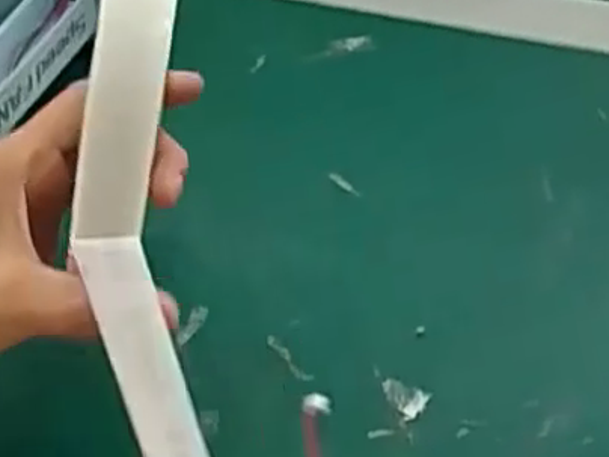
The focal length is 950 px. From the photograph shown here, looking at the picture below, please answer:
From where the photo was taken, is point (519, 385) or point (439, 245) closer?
point (519, 385)

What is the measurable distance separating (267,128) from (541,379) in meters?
0.170

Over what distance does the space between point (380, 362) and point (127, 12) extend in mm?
177

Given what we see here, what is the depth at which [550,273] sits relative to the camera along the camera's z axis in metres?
0.416

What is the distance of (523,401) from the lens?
373mm

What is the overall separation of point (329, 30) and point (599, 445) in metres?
0.245

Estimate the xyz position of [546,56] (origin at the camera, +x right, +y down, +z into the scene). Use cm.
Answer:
(11.5, -8.2, 49.3)

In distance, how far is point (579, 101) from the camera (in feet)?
1.526

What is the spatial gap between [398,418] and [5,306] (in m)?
0.163

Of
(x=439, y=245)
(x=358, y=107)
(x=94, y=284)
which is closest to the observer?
(x=94, y=284)

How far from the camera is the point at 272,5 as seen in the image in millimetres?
517

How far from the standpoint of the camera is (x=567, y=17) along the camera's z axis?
1.692 ft

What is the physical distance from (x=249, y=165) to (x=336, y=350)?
4.25 inches

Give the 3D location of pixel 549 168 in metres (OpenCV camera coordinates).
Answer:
(0.106, -0.026, 0.448)

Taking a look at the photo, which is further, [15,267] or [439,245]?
[439,245]

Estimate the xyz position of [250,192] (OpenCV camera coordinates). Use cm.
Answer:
(-2.5, -1.6, 43.7)

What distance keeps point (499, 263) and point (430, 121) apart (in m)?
0.083

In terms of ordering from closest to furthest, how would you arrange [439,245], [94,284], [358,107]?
[94,284], [439,245], [358,107]

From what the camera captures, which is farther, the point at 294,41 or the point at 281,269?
the point at 294,41

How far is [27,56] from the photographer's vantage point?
43.6 cm

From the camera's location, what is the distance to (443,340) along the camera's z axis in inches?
15.32

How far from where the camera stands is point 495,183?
0.443 meters

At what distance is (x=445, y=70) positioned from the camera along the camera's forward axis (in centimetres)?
48.6
